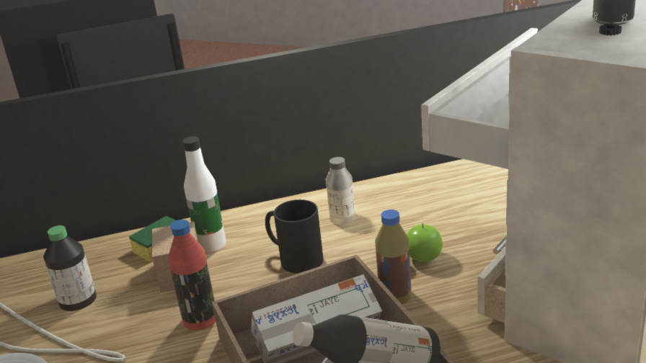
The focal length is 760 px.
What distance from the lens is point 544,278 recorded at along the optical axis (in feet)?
3.59

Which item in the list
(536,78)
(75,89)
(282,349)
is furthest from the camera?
(75,89)

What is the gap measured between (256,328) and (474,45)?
2.723ft

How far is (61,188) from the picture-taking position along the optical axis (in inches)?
61.06

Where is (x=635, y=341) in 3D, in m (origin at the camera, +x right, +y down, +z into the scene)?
(0.428, 0.220, 1.045)

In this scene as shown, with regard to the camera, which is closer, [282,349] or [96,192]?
[282,349]

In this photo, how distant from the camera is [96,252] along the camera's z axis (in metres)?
1.54

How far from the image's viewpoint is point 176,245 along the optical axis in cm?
122.7

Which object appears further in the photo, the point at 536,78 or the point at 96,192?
the point at 96,192

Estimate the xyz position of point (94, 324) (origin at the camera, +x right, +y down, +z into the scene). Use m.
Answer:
(-0.399, 0.250, 1.332)

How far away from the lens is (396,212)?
1250 millimetres

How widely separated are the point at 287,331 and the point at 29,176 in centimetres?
68.9

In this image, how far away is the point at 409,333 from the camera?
103.3cm

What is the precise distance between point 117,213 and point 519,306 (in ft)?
2.85

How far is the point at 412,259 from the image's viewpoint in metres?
1.41

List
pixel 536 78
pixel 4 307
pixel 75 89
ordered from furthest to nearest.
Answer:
pixel 75 89 → pixel 4 307 → pixel 536 78

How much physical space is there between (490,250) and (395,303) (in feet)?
1.02

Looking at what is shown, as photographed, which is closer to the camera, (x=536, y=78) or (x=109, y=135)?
(x=536, y=78)

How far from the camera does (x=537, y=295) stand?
3.657ft

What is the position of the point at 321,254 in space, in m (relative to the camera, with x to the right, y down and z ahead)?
(-0.002, 0.137, 1.424)

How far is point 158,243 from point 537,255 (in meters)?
0.68

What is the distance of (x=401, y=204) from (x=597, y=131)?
2.224 feet

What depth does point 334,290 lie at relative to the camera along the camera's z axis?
1.20 meters
